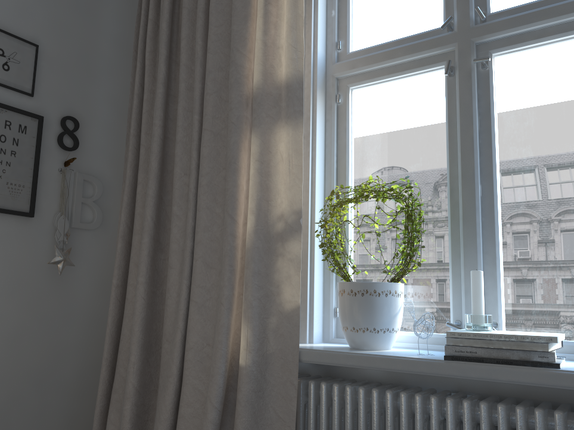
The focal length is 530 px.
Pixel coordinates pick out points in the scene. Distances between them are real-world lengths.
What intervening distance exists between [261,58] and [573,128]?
1.01 metres

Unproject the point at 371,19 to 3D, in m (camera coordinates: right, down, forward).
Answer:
(0.32, -0.75, 2.04)

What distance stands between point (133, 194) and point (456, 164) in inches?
48.4

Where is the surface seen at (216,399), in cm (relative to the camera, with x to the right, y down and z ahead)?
(-22, 57, 164)

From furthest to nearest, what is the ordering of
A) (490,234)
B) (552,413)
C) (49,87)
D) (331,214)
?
(49,87), (331,214), (490,234), (552,413)

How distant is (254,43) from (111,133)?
90 cm

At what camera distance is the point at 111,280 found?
93.3 inches

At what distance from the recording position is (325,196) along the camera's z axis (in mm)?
1977

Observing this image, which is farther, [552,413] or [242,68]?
[242,68]

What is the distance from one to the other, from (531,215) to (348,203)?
0.62 metres

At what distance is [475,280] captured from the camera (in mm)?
1490

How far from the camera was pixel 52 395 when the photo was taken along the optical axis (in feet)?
6.87

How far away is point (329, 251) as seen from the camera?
5.87 feet

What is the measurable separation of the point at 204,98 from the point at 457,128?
0.89 meters

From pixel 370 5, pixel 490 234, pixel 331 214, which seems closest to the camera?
pixel 490 234

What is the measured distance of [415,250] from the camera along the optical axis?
166cm

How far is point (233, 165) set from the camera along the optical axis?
1.77 m

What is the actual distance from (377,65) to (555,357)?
1132mm

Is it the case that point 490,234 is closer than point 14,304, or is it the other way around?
point 490,234

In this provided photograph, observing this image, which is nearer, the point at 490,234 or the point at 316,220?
the point at 490,234

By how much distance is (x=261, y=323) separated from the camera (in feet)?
5.49

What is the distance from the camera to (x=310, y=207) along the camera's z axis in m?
1.91

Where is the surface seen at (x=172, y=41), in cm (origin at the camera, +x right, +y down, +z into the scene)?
(-47, -71, 217)
